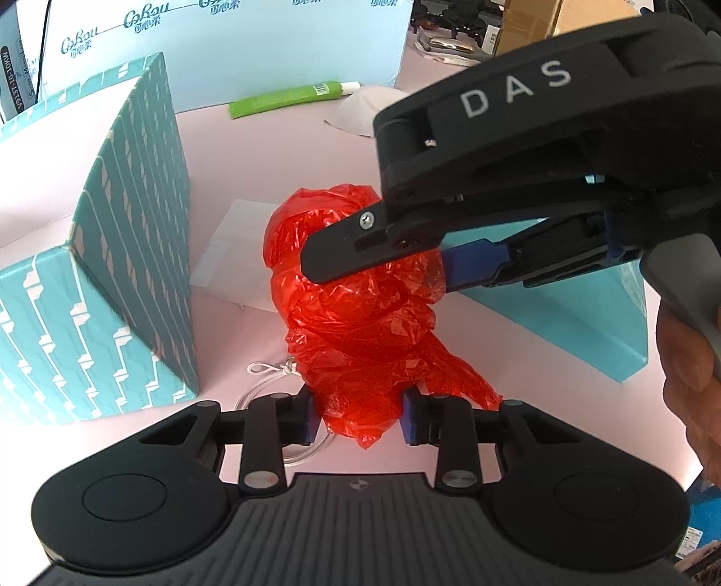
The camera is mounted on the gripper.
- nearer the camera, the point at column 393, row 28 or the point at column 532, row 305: The point at column 532, row 305
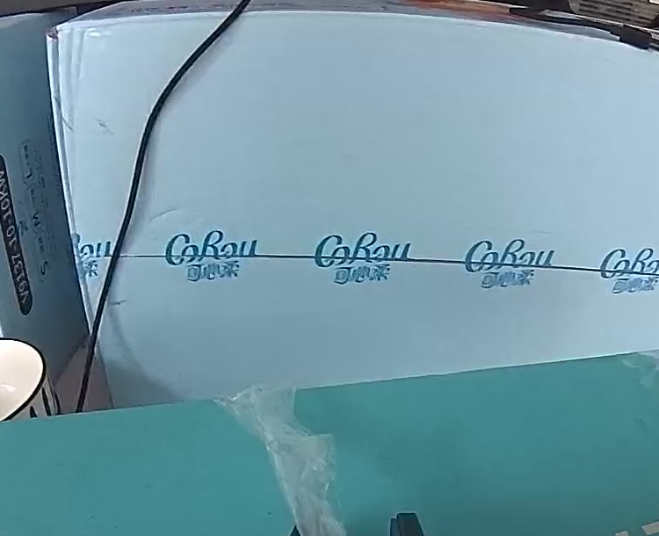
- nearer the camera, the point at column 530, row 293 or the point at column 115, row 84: The point at column 115, row 84
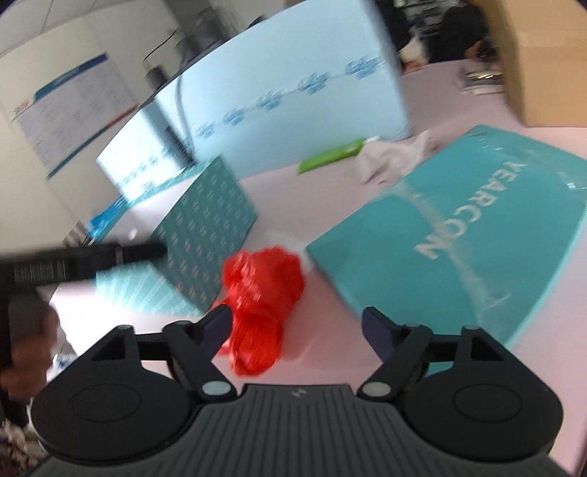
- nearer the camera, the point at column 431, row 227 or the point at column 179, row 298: The point at column 431, row 227
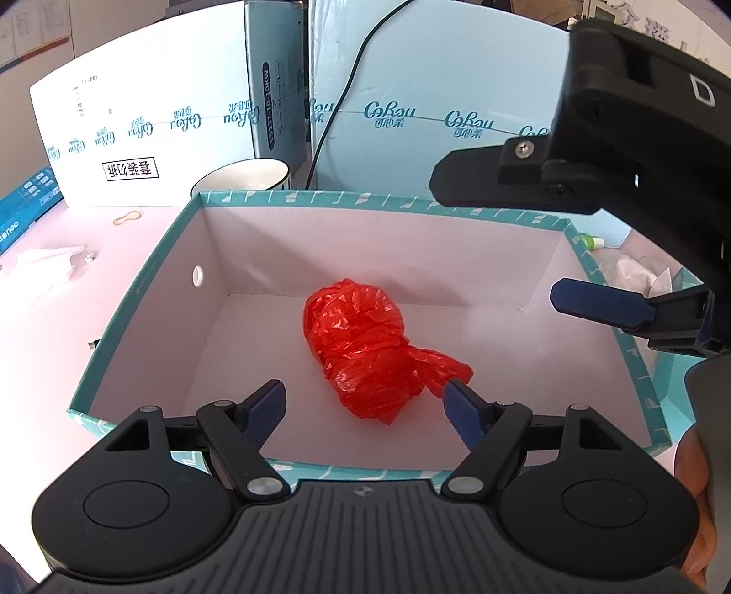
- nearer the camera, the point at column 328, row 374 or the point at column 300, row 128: The point at column 328, row 374
